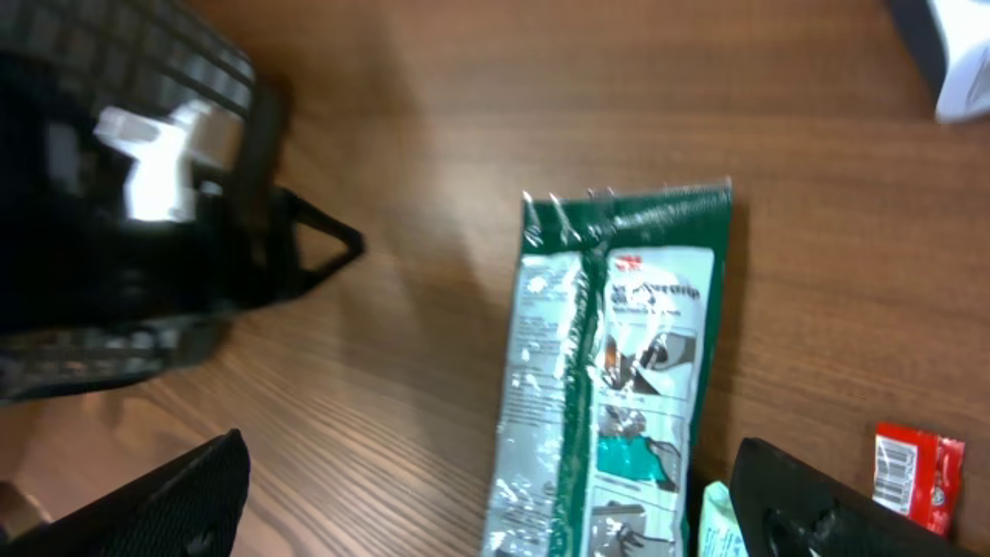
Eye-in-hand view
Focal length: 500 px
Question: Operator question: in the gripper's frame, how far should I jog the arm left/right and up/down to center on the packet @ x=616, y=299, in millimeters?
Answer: 76 millimeters to the right / 69 millimeters down.

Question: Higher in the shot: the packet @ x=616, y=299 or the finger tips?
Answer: The packet @ x=616, y=299.

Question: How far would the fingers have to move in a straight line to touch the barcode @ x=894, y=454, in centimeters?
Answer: 25.0 centimeters.

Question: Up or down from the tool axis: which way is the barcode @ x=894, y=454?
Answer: Down.

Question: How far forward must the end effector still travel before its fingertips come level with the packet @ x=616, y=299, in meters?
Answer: 0.203 meters.

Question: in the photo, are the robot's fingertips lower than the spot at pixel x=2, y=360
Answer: Yes.

